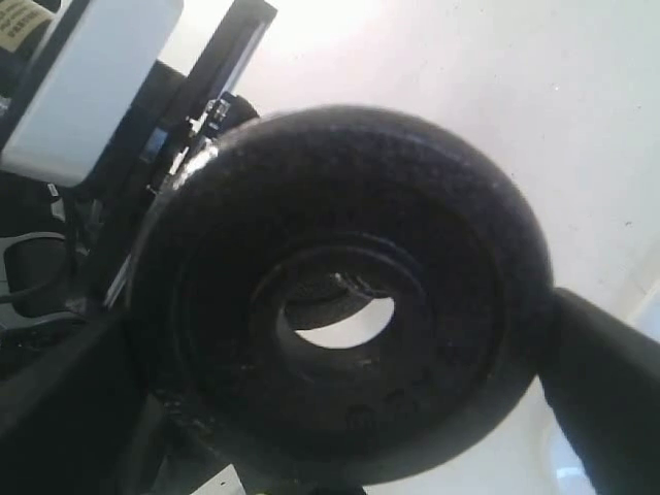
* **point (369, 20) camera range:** 38cm
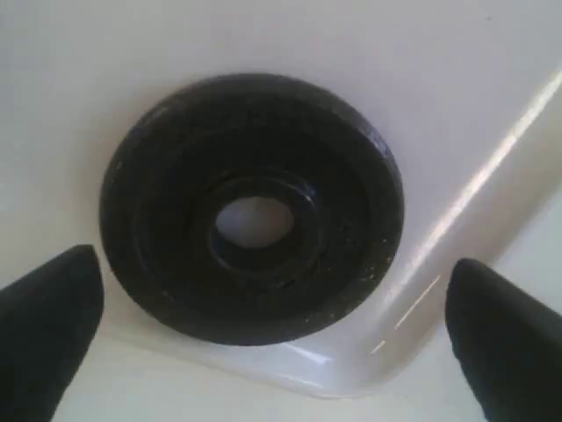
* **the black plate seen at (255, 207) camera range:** 14cm
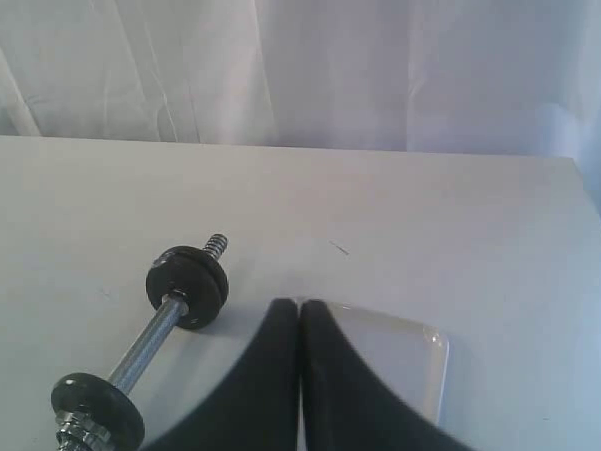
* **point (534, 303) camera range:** 60cm
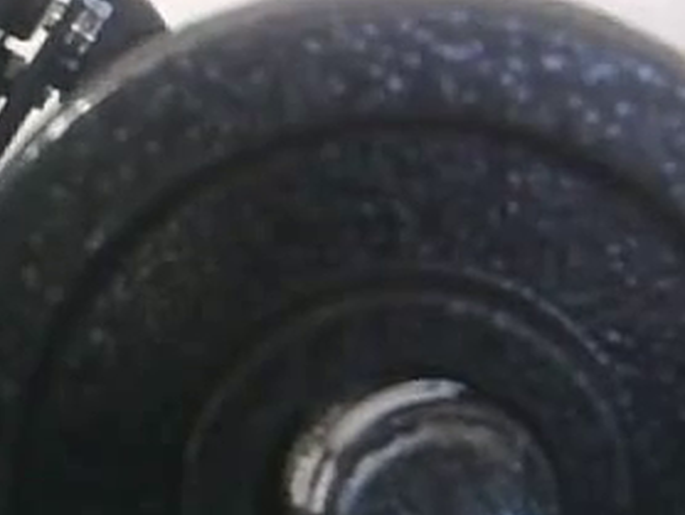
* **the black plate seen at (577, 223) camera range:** 9cm
